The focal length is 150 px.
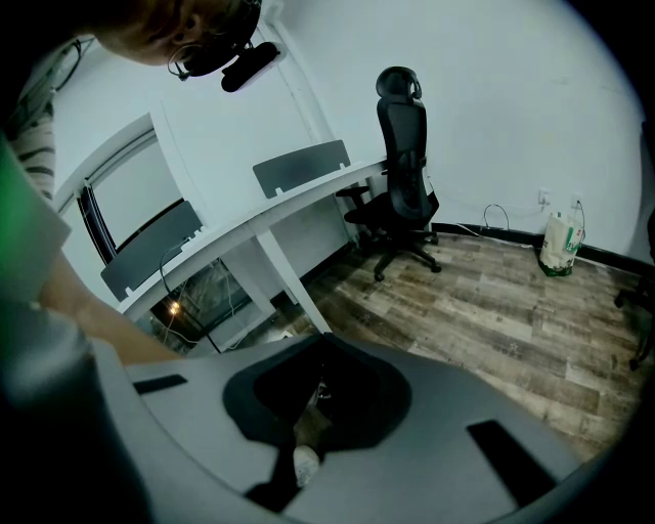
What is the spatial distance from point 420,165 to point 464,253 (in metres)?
0.725

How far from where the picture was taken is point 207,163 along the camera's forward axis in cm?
76.6

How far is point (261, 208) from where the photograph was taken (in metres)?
0.421

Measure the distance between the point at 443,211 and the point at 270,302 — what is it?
5.392 ft

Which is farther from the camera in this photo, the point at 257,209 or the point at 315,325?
the point at 315,325

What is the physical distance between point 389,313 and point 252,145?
142.3cm

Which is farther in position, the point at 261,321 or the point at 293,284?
the point at 261,321

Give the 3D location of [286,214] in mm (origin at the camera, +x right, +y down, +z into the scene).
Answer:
(-131, -149, 502)

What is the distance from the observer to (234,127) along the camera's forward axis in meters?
0.794

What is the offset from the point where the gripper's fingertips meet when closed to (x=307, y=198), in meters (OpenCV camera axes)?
(-0.055, -0.265, 0.412)

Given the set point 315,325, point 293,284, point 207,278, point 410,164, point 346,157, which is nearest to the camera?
point 293,284

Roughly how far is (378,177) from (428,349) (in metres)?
1.373

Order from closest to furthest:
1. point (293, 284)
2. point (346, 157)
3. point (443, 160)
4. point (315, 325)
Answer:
point (293, 284) < point (315, 325) < point (443, 160) < point (346, 157)

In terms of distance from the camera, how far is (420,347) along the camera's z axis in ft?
1.904

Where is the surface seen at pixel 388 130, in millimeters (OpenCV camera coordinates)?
(272, -551, 524)

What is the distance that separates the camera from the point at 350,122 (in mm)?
1074

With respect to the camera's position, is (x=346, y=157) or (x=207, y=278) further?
(x=207, y=278)

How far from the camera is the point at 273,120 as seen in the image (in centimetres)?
92.3

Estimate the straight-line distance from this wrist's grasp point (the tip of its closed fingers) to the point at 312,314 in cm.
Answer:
58.7

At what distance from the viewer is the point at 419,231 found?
46.97 inches

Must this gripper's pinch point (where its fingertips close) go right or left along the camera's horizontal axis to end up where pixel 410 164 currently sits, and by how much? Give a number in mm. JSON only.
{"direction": "right", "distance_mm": 508}

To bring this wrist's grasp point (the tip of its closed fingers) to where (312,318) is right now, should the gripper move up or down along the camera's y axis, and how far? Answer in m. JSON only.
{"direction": "down", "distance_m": 0.217}

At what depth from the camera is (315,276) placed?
4.651 ft

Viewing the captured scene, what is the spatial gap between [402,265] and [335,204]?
794mm

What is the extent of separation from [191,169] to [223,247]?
2.713ft

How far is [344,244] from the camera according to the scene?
5.054 feet

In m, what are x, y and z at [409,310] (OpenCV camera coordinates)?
(0.467, 0.287, 0.767)
